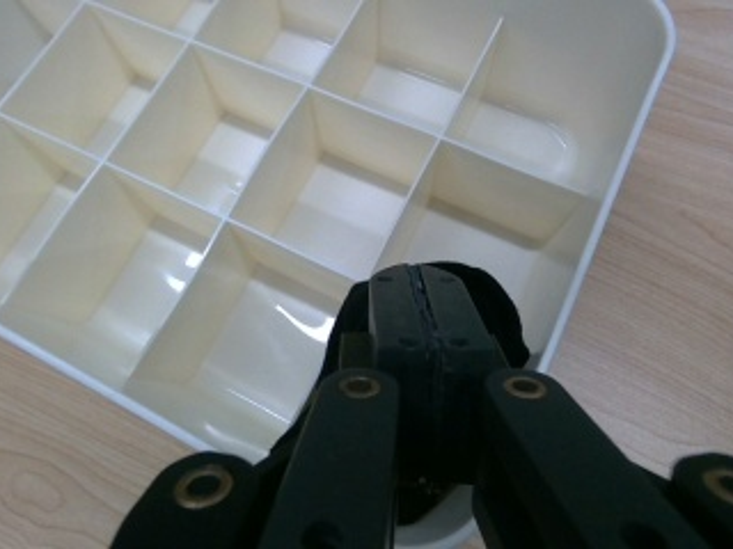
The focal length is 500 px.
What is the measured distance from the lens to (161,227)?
0.233 metres

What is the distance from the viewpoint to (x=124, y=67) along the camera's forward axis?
25.2cm

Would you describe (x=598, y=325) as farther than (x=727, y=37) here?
No

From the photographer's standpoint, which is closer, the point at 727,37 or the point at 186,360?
the point at 186,360

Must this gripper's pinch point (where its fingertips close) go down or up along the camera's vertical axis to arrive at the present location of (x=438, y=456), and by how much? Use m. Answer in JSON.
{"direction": "down", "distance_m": 0.023}

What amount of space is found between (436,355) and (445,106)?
7.50 inches

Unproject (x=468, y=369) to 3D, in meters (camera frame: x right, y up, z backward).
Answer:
(0.016, -0.015, -0.080)

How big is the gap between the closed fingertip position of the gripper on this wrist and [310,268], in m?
0.081

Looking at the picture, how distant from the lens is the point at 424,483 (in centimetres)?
8.2

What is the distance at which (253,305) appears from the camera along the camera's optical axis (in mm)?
219

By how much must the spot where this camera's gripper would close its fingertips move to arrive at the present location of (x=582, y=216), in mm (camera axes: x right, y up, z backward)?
(64, 26, -56)

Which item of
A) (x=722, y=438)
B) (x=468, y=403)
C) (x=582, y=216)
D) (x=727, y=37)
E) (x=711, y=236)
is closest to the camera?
(x=468, y=403)

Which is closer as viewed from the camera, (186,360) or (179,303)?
(179,303)

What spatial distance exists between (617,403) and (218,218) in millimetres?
172

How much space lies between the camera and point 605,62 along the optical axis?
19.2 centimetres

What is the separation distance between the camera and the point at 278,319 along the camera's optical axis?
0.217m

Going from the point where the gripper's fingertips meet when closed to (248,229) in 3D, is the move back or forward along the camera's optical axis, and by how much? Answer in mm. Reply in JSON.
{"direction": "forward", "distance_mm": 66}

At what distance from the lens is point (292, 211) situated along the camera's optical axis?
9.12 inches

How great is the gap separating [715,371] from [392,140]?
0.529 feet

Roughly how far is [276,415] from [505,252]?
0.120 m

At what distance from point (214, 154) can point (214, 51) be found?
5.3 centimetres

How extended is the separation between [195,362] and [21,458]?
84 millimetres

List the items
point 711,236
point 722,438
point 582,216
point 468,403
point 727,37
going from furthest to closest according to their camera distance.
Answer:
1. point 727,37
2. point 711,236
3. point 722,438
4. point 582,216
5. point 468,403

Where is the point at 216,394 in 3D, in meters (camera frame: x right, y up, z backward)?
(-0.063, -0.050, -0.208)

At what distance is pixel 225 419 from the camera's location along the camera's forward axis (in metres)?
0.201

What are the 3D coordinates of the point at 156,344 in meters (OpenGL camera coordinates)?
(-0.072, -0.024, -0.171)

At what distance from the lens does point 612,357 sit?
205mm
